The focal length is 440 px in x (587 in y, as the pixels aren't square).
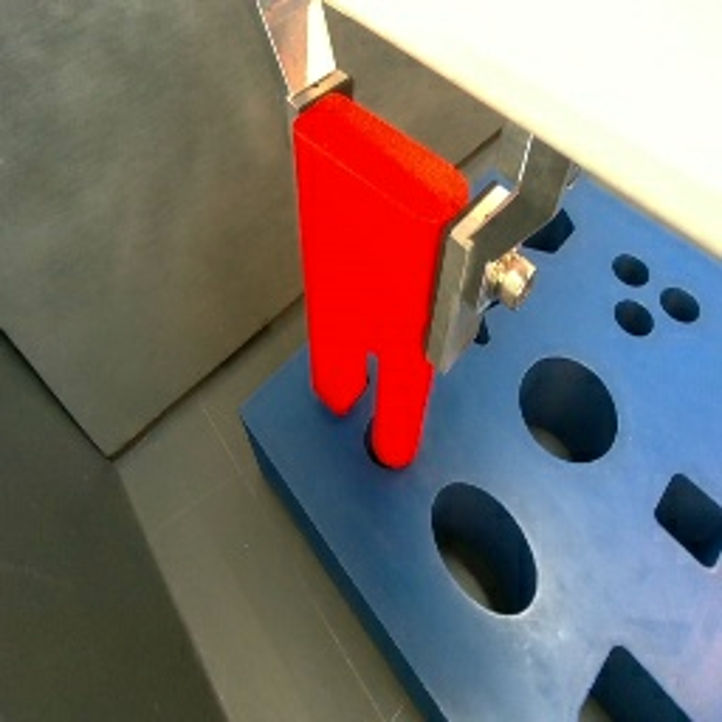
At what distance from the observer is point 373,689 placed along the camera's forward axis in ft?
0.650

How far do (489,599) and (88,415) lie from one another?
0.739 feet

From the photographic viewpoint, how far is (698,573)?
166mm

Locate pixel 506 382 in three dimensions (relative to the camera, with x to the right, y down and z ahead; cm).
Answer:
(7.3, 0.6, 20.9)

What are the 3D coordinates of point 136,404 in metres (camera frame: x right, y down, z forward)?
(-0.126, 0.018, 0.257)

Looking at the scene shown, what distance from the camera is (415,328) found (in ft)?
0.443

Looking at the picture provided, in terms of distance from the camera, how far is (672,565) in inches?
6.60

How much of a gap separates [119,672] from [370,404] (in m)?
0.127

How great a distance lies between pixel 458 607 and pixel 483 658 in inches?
0.59

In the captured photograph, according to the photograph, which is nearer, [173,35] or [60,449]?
[60,449]

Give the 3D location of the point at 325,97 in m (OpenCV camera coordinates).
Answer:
(-0.008, -0.062, 0.136)

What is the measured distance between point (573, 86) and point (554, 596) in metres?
0.145

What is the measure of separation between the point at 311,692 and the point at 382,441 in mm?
95

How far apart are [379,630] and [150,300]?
18.6 centimetres

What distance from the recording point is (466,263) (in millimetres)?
109

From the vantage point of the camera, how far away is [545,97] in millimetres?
69

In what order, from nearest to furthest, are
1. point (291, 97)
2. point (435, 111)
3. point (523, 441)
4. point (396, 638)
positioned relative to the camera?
1. point (291, 97)
2. point (396, 638)
3. point (523, 441)
4. point (435, 111)

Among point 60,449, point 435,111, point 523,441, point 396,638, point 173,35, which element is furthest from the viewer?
point 435,111

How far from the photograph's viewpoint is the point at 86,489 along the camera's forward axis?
0.216 m

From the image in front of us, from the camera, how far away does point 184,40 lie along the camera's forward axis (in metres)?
0.257

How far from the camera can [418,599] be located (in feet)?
0.549

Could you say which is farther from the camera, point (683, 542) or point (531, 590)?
point (683, 542)

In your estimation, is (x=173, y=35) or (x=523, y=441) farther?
(x=173, y=35)
